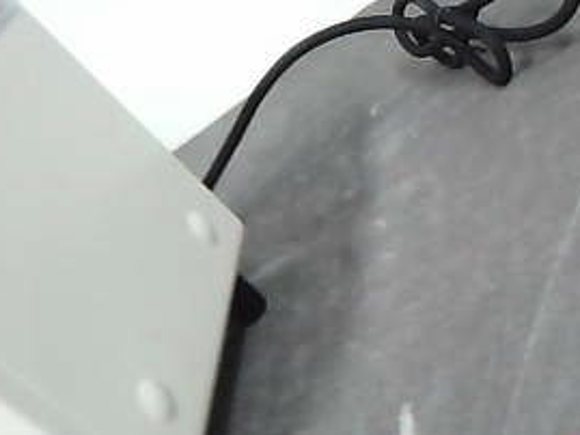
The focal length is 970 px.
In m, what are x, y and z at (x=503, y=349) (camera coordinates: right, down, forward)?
(0.075, 0.046, 0.334)

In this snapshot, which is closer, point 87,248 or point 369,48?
point 87,248

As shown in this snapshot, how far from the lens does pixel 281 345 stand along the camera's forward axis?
452 mm

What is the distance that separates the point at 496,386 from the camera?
12.66 inches

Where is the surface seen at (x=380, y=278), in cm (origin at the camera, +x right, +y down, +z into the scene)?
(4.0, 2.8, 43.4)

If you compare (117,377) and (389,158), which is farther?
(389,158)

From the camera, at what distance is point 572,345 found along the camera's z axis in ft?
1.014

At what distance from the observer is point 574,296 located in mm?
327

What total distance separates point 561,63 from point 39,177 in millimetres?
246

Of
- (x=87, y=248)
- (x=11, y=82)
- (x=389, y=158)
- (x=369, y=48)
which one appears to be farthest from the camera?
(x=369, y=48)

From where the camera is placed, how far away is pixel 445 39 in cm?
52.0

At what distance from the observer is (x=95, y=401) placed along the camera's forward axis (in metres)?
0.338

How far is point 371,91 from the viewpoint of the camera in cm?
61.5

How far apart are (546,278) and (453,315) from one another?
0.138 feet

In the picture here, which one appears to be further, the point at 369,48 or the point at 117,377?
the point at 369,48

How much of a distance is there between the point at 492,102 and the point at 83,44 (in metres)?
0.421

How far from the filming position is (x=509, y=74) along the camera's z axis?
1.599 feet

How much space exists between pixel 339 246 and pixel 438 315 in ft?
0.385

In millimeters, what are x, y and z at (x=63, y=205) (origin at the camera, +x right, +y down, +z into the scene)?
(-86, -4, 389)

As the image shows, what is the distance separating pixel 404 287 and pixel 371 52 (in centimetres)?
29.1

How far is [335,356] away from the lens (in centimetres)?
41.2

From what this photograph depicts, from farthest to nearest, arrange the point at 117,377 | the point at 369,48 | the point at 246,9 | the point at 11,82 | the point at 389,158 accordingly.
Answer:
the point at 246,9
the point at 369,48
the point at 389,158
the point at 11,82
the point at 117,377

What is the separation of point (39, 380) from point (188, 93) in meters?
0.523
